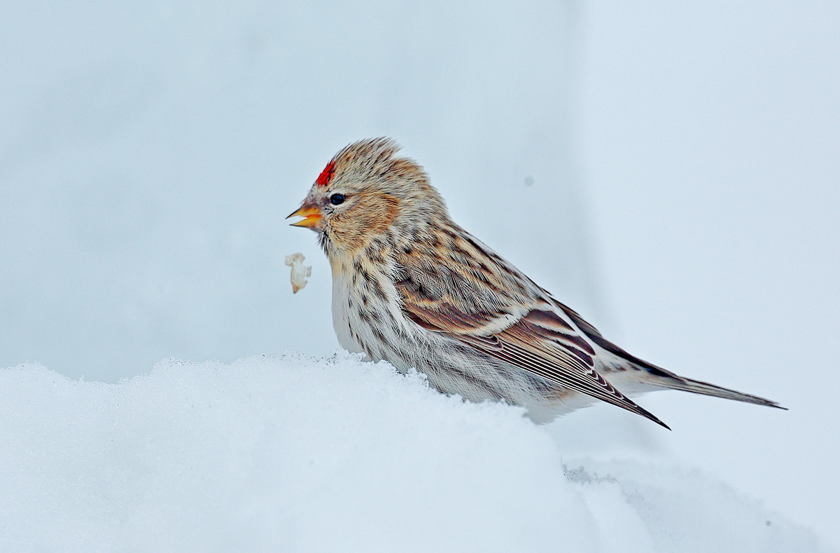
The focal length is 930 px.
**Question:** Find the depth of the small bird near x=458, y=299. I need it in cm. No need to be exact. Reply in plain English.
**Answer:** The small bird near x=458, y=299 appears at a camera distance of 21 centimetres.

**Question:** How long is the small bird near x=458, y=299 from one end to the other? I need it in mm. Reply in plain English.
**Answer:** End to end, the small bird near x=458, y=299 spans about 119 millimetres.

